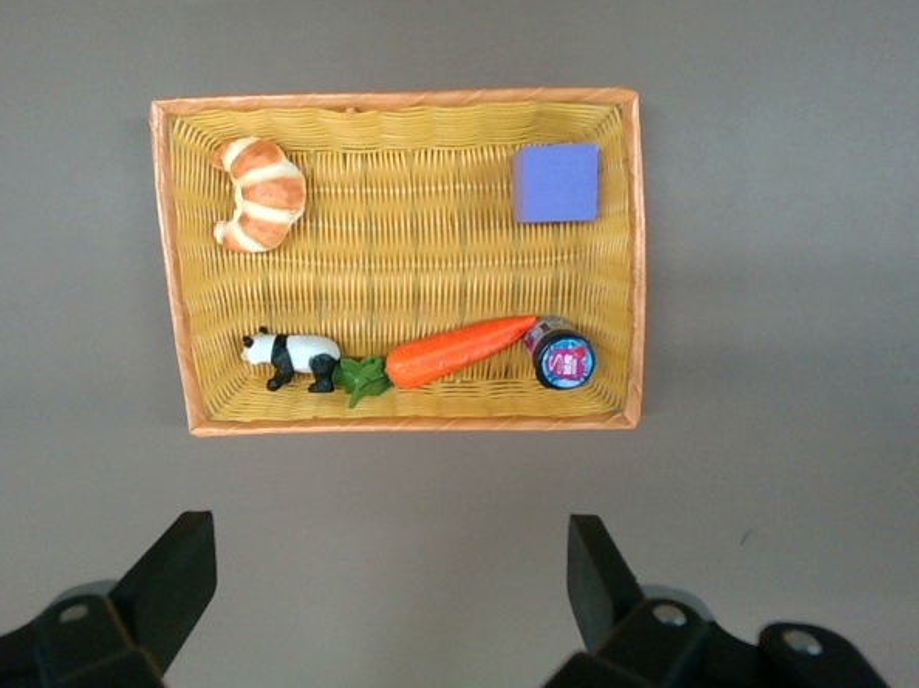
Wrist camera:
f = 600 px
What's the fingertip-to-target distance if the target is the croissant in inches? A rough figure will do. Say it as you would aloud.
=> sixteen inches
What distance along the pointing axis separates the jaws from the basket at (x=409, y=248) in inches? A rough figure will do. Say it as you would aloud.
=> sixteen inches
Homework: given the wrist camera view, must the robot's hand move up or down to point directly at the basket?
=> up
